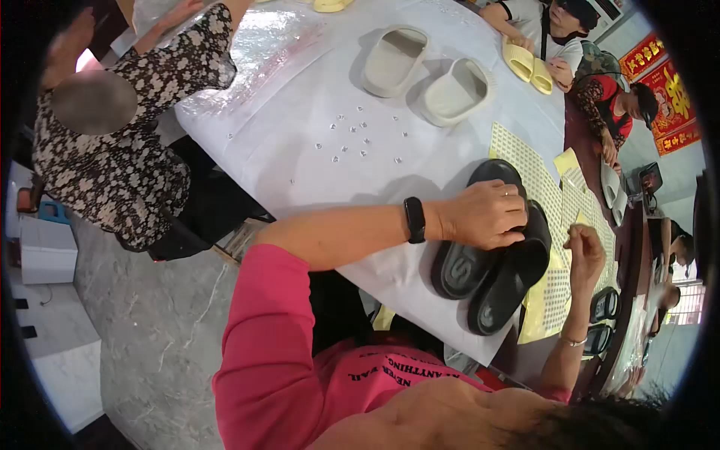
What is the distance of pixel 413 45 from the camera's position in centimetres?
47.4

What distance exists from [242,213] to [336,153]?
1.158 feet

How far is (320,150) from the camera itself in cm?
33.1

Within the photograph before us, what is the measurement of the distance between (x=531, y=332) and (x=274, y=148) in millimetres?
582

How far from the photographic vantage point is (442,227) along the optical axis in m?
0.27

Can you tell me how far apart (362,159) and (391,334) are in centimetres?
36.2

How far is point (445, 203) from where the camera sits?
27.1 centimetres

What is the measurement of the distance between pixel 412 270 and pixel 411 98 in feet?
0.98

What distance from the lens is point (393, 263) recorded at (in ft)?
1.08

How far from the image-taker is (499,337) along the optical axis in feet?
1.09

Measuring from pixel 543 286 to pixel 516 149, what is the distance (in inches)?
11.63

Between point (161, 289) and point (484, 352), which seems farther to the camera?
point (161, 289)

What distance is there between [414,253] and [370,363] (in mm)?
166

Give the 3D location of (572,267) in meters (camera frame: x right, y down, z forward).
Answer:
(0.311, 0.058, 0.225)

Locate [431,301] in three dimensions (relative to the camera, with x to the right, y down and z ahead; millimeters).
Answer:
(107, 110, 321)

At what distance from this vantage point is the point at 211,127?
31.1 cm

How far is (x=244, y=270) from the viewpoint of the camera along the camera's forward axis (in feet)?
0.75

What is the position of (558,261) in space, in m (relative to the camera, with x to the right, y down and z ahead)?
(0.451, 0.076, 0.375)

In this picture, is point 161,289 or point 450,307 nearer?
point 450,307

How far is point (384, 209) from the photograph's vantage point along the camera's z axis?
0.870 feet

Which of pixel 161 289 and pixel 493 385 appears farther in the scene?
pixel 161 289
